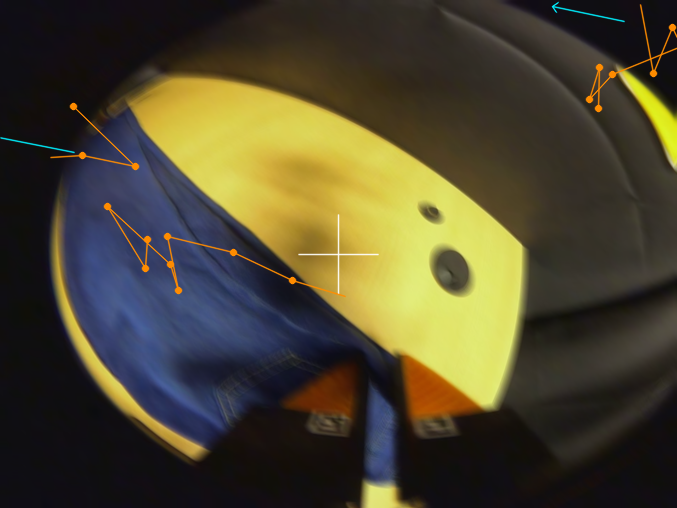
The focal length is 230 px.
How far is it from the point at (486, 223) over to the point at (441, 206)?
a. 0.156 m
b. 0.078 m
b.

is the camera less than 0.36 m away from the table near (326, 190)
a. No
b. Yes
b.

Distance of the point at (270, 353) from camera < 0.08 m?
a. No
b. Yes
a.

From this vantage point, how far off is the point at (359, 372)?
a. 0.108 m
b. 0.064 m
a.

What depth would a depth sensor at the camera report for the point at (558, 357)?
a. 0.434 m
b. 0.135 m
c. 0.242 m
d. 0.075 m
c.

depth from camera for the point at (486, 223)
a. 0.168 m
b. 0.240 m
b.

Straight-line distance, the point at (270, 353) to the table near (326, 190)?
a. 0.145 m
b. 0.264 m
a.

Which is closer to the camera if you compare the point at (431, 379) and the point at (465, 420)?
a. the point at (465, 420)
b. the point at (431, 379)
a.

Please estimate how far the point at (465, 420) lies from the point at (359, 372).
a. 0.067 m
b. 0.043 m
a.

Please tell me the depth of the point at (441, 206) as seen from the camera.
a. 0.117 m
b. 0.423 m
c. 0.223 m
c.

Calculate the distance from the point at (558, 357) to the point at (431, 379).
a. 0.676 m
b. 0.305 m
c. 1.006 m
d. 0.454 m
d.

